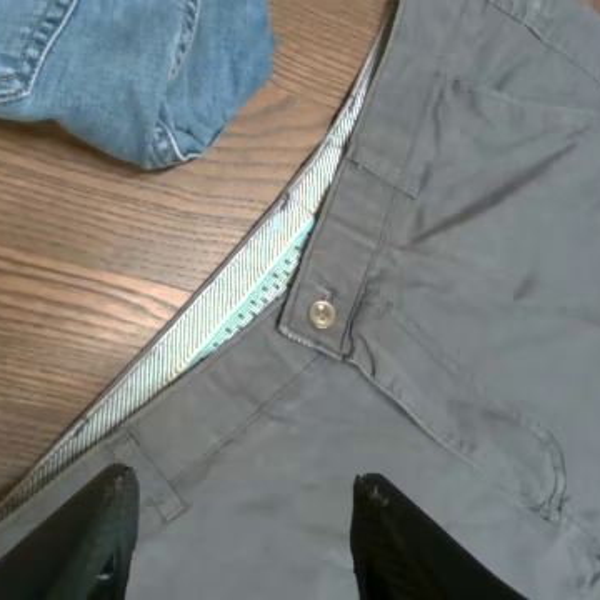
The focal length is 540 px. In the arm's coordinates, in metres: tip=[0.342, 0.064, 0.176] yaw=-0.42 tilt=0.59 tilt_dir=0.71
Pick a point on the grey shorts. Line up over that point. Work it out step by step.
Grey shorts: pixel (510, 350)
Where the gripper would land: (145, 392)
Error right in the image ≈ 0.223 m
Error up in the image ≈ 0.022 m
Image right, in the arm's axes = (cos(yaw), sin(yaw)) = (cos(-0.42), sin(-0.42)) = (0.913, -0.408)
Image up, in the arm's axes = (-sin(yaw), cos(yaw)) = (0.408, 0.913)
Move = error right × image right + error up × image up = 0.223 × (0.913, -0.408) + 0.022 × (0.408, 0.913) = (0.213, -0.071) m
New position = tip + move = (0.342, 0.064) + (0.213, -0.071) = (0.555, -0.007) m
Length of the move = √(0.213² + (-0.071)²) = 0.225 m
Lined up already (within 0.02 m)? 0.225 ≥ 0.02, so no
